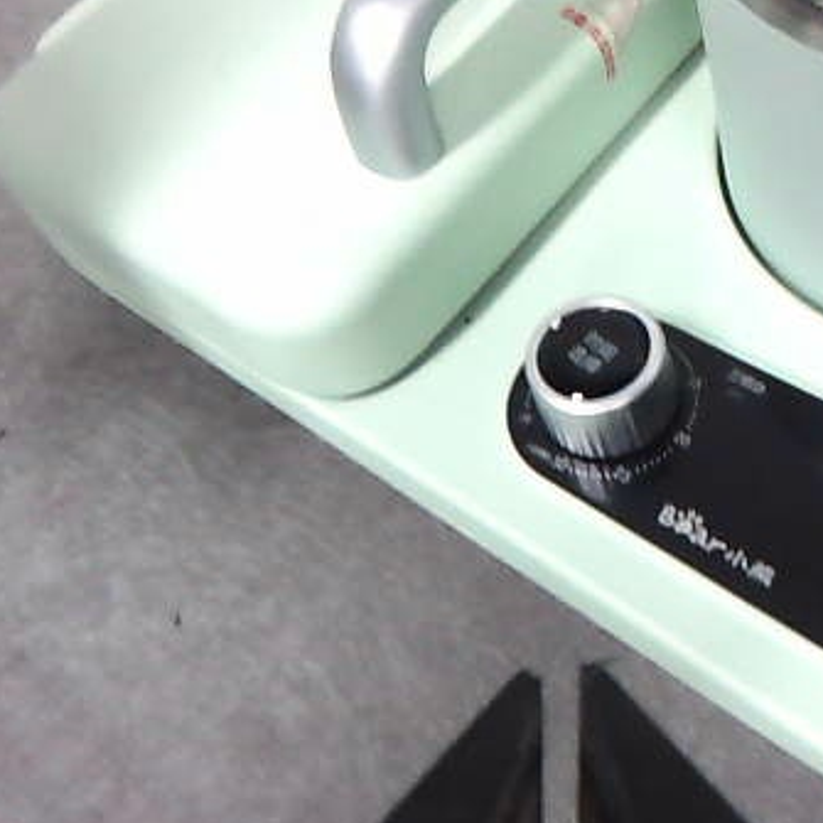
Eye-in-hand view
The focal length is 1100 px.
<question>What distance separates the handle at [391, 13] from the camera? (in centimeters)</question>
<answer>Looks like 25.2 cm.</answer>
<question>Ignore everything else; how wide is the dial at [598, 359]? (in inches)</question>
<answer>1.3 in, roughly.</answer>
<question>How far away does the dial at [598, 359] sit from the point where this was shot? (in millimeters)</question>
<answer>249 mm.</answer>
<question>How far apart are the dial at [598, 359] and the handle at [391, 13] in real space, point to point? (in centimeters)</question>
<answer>My estimate is 9.2 cm.</answer>
